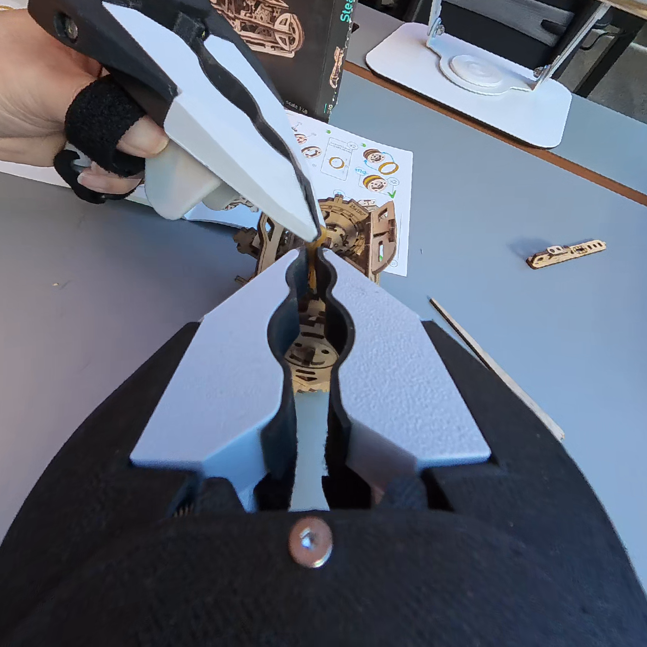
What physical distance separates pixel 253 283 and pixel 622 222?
37.1cm

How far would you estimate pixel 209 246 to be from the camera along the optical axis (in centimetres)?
23.5

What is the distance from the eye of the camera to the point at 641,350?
26.3 cm

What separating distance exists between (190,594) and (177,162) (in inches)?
5.43

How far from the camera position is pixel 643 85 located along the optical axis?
2.461m

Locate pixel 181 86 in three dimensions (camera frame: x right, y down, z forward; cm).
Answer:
(-4.7, -7.8, 11.3)

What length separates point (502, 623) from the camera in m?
0.048

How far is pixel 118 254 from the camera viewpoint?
220 mm

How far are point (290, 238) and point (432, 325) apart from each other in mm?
85

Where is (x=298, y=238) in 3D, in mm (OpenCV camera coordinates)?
(-11, -37, 154)

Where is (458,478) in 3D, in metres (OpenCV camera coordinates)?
(0.022, 0.025, 0.065)

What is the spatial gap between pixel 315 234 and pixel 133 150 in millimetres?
77

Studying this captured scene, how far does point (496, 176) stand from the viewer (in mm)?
328

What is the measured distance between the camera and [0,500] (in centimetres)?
15.9

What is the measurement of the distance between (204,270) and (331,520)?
0.644 ft

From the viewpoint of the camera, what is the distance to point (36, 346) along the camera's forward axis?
188 mm

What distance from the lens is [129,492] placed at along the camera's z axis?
0.206ft

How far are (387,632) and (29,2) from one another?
0.180 metres
